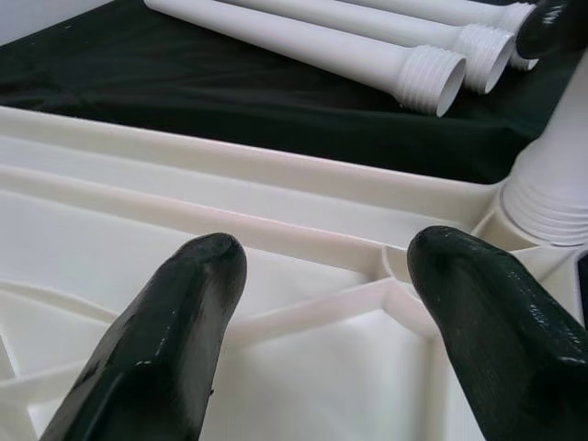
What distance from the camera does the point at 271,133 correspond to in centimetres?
25.9

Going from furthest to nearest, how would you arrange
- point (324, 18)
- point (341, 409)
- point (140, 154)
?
1. point (324, 18)
2. point (140, 154)
3. point (341, 409)

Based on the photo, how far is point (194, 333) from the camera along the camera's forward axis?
0.208 feet

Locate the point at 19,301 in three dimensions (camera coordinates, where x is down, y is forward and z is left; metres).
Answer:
(0.044, 0.190, 0.144)

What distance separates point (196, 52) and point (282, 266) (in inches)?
9.84

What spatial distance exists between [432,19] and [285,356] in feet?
0.976

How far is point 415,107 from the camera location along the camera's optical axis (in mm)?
255

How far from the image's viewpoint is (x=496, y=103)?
0.257 metres

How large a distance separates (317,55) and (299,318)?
21.4cm

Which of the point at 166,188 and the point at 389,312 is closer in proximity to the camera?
the point at 389,312

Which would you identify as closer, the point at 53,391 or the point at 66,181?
the point at 53,391

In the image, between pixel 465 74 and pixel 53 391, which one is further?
pixel 465 74

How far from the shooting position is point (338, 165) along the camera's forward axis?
0.209 meters

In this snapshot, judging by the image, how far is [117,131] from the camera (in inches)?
9.59

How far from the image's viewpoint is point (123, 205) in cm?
21.7

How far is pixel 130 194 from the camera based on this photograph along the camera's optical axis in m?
0.216

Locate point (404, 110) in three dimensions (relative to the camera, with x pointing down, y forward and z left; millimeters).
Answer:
(-75, 263, -74)

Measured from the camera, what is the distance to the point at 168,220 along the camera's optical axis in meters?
0.209

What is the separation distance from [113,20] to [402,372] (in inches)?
17.73

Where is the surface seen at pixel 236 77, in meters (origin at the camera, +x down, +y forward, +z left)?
(-0.116, 0.310, 0.052)

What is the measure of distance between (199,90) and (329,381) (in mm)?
248

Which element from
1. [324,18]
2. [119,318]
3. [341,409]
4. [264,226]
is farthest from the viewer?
[324,18]

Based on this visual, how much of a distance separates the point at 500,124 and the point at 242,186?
0.170 m
